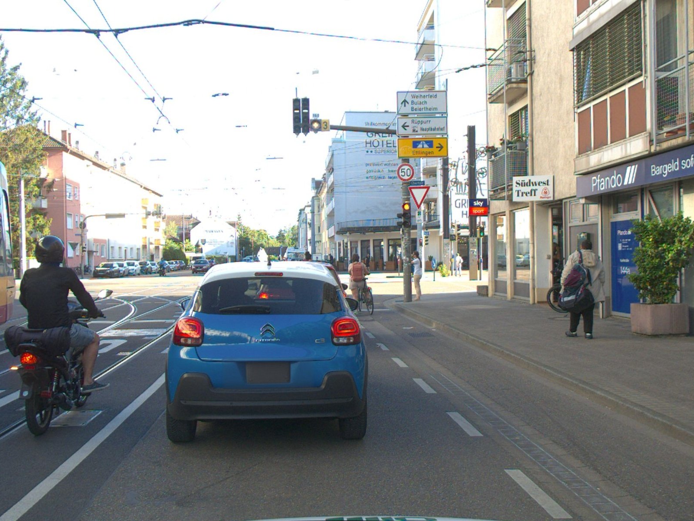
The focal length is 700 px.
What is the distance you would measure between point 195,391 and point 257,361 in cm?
53

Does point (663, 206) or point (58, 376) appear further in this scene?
point (663, 206)

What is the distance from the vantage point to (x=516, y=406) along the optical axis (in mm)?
7409

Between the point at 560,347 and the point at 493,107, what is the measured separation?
1352cm

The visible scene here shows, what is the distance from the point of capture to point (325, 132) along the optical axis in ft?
76.3

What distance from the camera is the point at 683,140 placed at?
10.9 metres

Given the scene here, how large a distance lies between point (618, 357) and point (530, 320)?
207 inches

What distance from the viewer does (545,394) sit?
7879 millimetres

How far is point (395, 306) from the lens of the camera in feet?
72.3

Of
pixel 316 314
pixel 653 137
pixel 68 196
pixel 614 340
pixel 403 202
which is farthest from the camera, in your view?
pixel 403 202

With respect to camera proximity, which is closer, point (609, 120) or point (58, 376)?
point (58, 376)

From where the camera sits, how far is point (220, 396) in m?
5.41

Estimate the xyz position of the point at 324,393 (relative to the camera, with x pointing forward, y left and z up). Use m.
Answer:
(5.50, 0.18, -1.00)

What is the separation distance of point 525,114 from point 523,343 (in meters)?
10.4

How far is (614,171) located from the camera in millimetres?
13343

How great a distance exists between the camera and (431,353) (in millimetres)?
11594

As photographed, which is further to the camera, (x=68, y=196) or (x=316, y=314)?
(x=68, y=196)

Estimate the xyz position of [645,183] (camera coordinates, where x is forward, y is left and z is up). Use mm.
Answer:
(12258, -5215, 1288)

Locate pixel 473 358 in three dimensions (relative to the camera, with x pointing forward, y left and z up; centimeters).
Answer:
(1071, -193, -143)

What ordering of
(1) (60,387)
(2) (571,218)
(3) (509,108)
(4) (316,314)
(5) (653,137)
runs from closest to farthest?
(4) (316,314) → (1) (60,387) → (5) (653,137) → (2) (571,218) → (3) (509,108)

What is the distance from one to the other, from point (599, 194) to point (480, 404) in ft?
28.3

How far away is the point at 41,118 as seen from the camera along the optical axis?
59.9m

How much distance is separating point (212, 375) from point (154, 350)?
6668 millimetres
